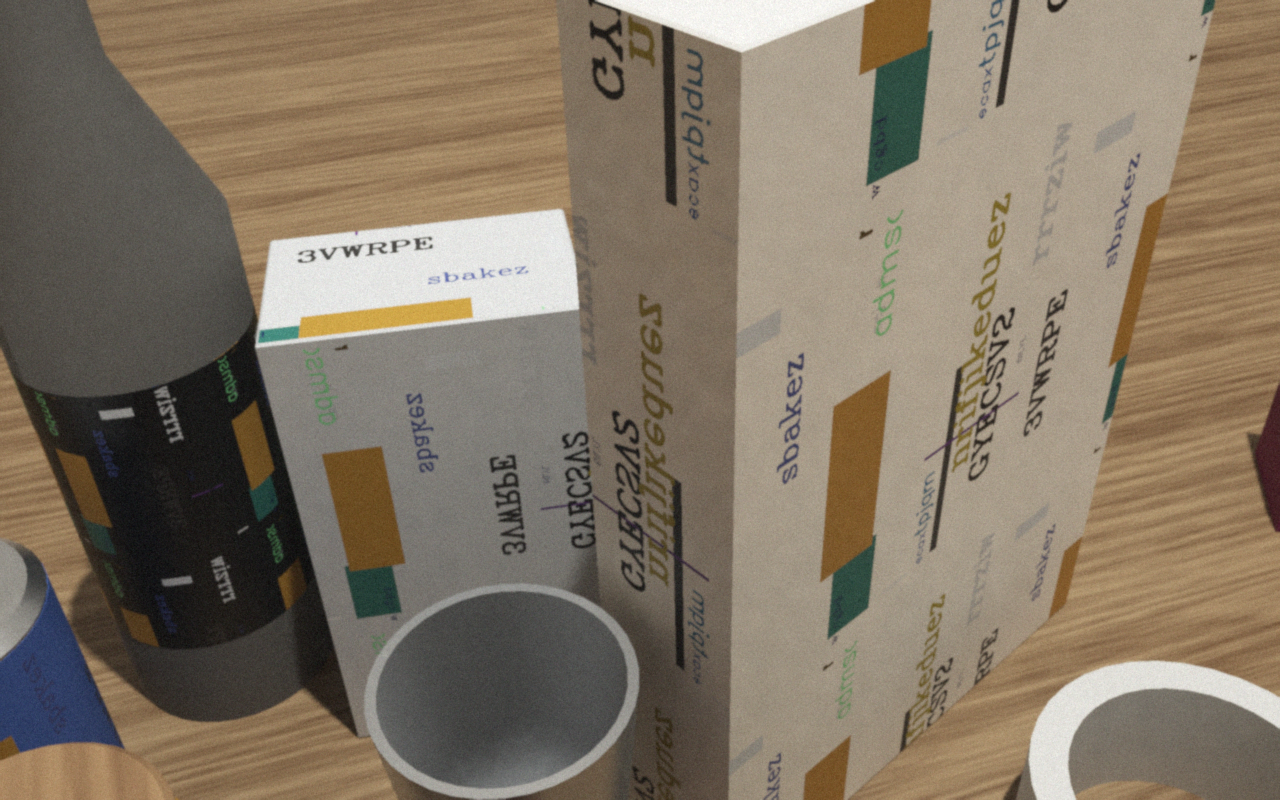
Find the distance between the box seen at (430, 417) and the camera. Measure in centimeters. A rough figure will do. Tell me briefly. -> Close to 37 cm.
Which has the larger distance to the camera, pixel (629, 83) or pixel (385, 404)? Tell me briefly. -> pixel (385, 404)
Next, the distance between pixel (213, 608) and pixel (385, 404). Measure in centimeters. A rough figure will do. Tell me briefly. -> Around 12 cm.
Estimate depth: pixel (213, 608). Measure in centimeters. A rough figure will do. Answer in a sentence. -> The camera is 42 cm from pixel (213, 608).
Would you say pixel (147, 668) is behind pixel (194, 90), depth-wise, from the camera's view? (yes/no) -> No
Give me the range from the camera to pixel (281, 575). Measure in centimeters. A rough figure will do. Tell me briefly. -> 44 cm or so.
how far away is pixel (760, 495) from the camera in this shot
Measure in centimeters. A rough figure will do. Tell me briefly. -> About 29 cm from the camera.
